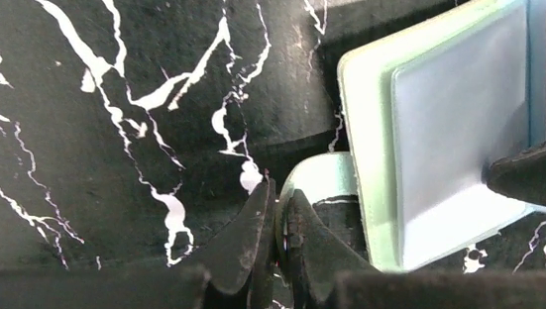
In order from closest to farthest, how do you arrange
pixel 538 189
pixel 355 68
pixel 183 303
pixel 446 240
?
pixel 183 303 → pixel 355 68 → pixel 538 189 → pixel 446 240

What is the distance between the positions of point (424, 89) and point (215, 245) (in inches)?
3.32

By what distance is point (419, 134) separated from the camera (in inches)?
5.61

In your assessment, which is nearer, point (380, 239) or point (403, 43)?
point (403, 43)

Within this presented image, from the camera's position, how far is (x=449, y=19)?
132 mm

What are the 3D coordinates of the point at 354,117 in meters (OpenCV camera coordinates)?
(0.026, -0.012, 0.135)

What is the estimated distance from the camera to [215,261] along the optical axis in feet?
0.275

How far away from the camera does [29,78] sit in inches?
5.52

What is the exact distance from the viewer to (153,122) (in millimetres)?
152

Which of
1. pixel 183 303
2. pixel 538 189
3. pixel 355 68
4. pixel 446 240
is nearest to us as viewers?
pixel 183 303

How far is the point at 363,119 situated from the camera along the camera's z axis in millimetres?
135

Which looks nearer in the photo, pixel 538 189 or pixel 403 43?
pixel 403 43

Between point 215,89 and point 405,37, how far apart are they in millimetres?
65

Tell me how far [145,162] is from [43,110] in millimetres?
38

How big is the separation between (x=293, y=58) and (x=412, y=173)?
58mm

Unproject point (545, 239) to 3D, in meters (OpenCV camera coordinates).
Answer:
(0.130, 0.040, 0.199)

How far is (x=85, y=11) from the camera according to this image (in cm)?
13.2

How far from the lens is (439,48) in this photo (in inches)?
5.20

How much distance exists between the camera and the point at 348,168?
6.63 inches

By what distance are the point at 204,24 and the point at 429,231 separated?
0.116 metres

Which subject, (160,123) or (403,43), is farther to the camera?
(160,123)

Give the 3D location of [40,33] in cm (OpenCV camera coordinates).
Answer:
(-7.2, -3.8, 13.4)

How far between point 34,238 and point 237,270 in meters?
0.127
